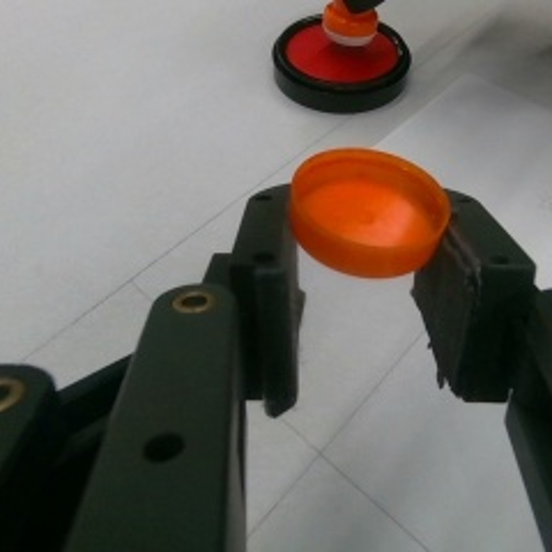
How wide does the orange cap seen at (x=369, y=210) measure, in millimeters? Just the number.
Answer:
32
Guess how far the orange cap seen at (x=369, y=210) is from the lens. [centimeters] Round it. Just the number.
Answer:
11
